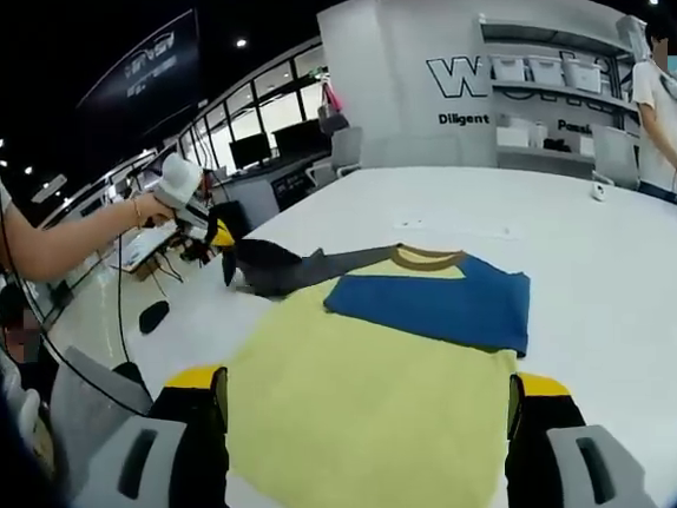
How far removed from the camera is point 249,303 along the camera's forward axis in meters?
0.427

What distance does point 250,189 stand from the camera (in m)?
2.292

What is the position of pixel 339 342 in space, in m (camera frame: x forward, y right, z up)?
(0.300, -0.001, -0.111)

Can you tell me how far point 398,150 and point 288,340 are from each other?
3.629 ft

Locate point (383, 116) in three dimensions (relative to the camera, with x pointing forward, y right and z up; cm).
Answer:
(227.2, 43.9, 144.3)

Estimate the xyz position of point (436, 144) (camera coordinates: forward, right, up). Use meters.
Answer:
(1.037, 0.457, 0.530)

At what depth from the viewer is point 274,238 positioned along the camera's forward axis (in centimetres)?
66.4

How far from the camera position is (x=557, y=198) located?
49.9 centimetres

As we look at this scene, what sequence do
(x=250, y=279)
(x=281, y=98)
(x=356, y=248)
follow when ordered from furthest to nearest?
(x=281, y=98) > (x=356, y=248) > (x=250, y=279)

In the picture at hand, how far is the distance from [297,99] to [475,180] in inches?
139.91

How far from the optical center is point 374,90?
215.8 centimetres

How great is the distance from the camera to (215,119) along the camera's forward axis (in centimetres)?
441.7

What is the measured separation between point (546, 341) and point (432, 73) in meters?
2.712

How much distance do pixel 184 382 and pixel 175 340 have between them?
0.401 metres

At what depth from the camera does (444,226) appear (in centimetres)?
49.6

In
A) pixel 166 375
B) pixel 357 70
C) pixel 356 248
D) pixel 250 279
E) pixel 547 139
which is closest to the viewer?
pixel 166 375

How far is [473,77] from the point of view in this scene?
1.728m

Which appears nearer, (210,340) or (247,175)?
(210,340)

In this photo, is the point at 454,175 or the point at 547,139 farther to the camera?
the point at 547,139

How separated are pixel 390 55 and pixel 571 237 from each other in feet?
8.515

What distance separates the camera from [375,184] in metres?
0.907

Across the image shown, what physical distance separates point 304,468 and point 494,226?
0.530 metres
